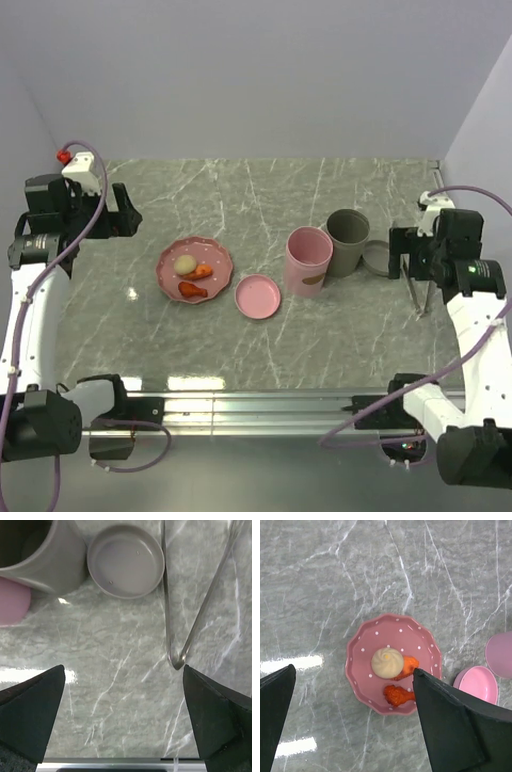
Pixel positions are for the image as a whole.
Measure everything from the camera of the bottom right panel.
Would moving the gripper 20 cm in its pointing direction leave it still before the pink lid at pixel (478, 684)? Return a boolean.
false

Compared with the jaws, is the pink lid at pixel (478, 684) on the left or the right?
right

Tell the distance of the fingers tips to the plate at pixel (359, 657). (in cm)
24.6 cm

